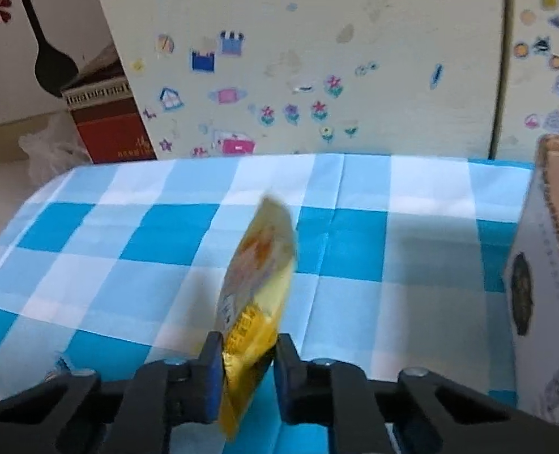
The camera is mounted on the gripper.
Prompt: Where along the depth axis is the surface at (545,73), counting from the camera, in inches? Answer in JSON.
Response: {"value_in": 8.7}

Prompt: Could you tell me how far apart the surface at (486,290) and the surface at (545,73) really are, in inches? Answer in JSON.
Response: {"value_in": 5.9}

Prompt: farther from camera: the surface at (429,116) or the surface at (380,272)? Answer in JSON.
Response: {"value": "surface at (429,116)"}

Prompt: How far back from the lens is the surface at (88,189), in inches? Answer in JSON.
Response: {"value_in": 12.6}

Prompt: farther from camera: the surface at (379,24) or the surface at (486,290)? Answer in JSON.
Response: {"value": "surface at (379,24)"}

